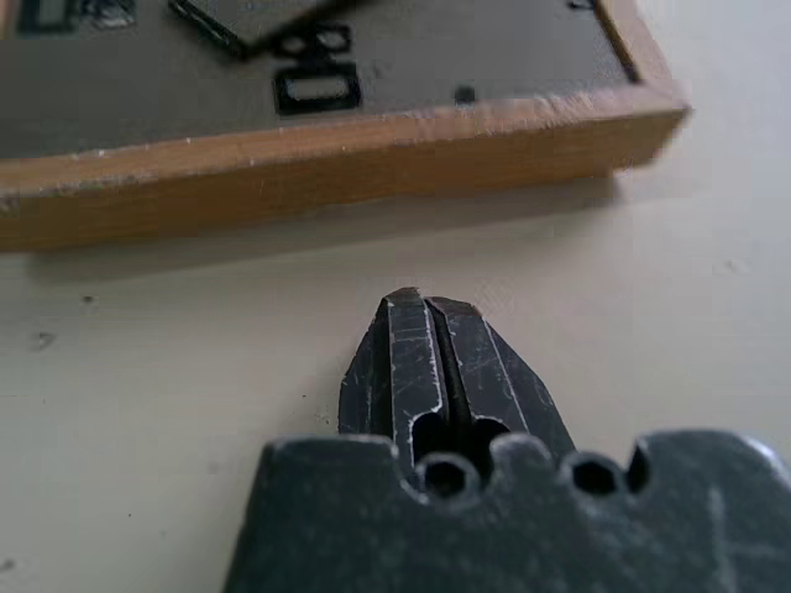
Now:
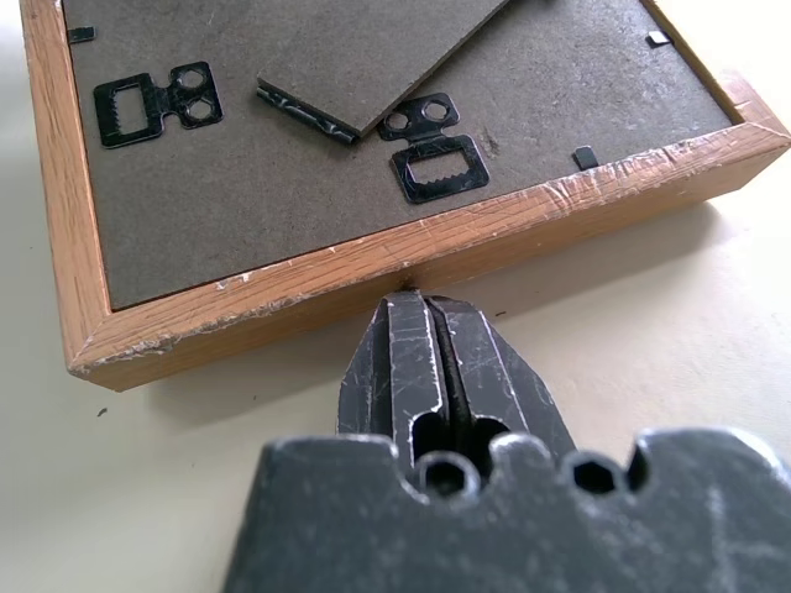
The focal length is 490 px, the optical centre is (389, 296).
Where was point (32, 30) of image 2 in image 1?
out of view
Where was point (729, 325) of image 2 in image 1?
hidden
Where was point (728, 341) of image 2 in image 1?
hidden
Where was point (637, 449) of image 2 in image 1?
on the gripper
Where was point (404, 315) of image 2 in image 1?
on the gripper
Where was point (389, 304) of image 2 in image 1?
on the gripper
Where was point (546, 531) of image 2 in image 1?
on the gripper
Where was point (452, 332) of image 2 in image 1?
on the gripper
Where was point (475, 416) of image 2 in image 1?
on the gripper
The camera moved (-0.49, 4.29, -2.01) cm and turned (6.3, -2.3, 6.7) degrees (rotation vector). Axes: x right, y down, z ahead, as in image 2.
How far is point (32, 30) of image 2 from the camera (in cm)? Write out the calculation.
Same point in image 1: out of view, so can't triangulate
Depth by eye ≈ 13.2 cm
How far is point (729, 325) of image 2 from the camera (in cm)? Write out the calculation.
Same point in image 1: hidden, so can't triangulate
Depth by eye ≈ 12.5 cm
